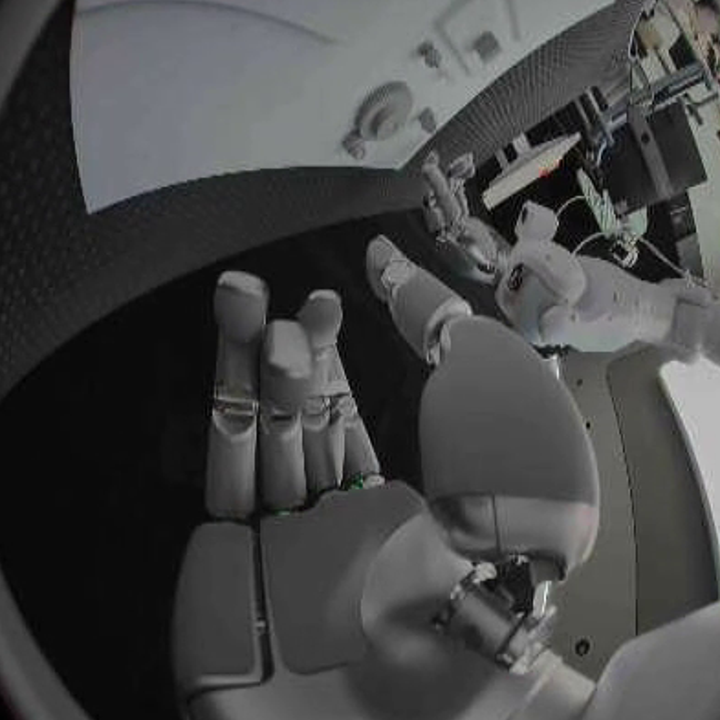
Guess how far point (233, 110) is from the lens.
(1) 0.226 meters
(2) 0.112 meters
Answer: 2
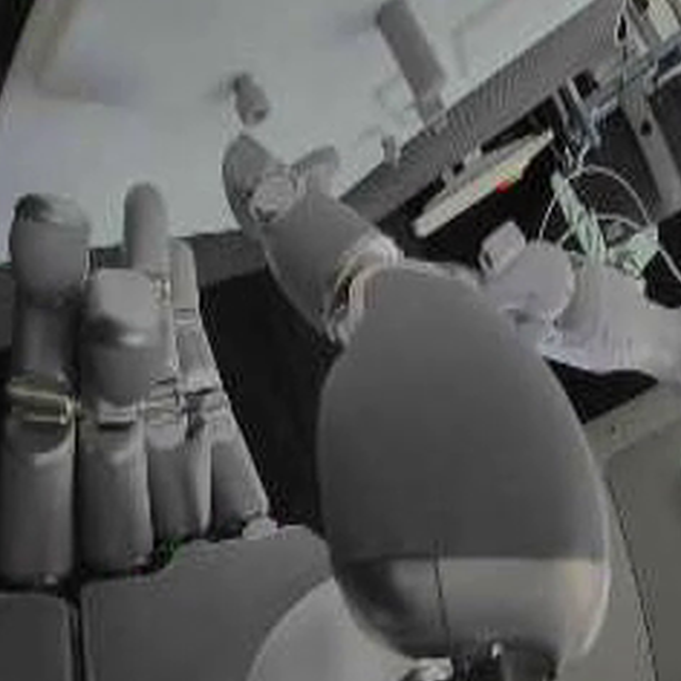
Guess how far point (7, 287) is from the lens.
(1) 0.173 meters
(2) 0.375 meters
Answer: 1
